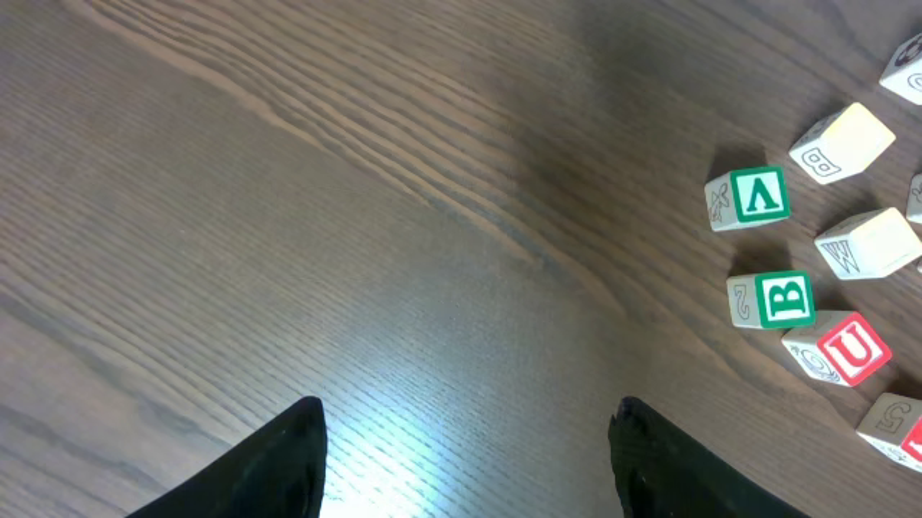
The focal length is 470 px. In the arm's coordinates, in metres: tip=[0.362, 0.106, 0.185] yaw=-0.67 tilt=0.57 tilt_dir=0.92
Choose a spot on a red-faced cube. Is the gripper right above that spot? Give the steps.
Red-faced cube: at (840, 351)
Where the gripper would land: (466, 351)
Error right in the picture ≈ 0.202 m
Error up in the picture ≈ 0.004 m
Picture right, in the arm's axes = (cos(yaw), sin(yaw)) = (cos(-0.67), sin(-0.67)) = (0.784, -0.621)
Picture up, in the arm's axes = (-sin(yaw), cos(yaw)) = (0.621, 0.784)
Move = error right × picture right + error up × picture up = 0.202 × (0.784, -0.621) + 0.004 × (0.621, 0.784) = (0.161, -0.122) m
New position = tip + move = (0.362, 0.106) + (0.161, -0.122) = (0.523, -0.016) m
Distance to move = √(0.161² + (-0.122)²) = 0.202 m
Lined up (within 0.02 m)? 0.202 ≥ 0.02, so no
